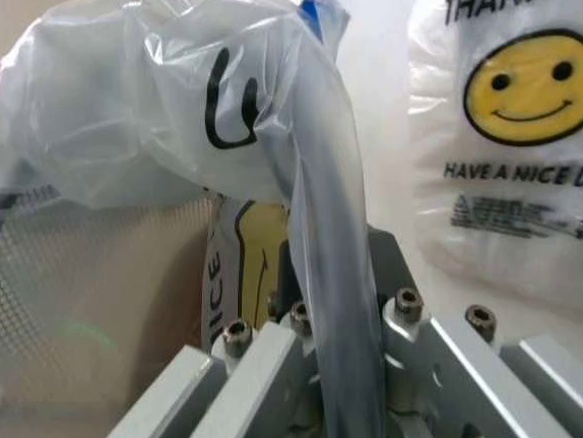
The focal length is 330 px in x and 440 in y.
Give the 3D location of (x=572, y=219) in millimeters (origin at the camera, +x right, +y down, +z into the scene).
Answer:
(289, 0, 333)

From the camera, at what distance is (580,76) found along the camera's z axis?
30.8 cm

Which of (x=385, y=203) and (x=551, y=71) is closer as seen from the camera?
(x=551, y=71)

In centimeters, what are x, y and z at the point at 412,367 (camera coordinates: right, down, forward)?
(3.3, 3.0, 8.9)

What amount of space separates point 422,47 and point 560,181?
202 millimetres

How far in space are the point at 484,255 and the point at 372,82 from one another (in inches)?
10.63

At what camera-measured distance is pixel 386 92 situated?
53.2 centimetres

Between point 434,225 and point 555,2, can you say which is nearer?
point 555,2

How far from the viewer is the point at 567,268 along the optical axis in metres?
0.348

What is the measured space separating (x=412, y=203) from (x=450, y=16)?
0.215 m

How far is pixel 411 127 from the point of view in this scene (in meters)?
0.473

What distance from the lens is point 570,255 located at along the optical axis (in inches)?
13.45

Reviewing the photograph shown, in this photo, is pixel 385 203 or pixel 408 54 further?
pixel 385 203

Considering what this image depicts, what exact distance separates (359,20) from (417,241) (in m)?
0.289

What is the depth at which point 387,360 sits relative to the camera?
93 millimetres

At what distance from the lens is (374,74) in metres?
0.546

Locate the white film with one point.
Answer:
[327,285]

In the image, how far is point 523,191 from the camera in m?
0.368
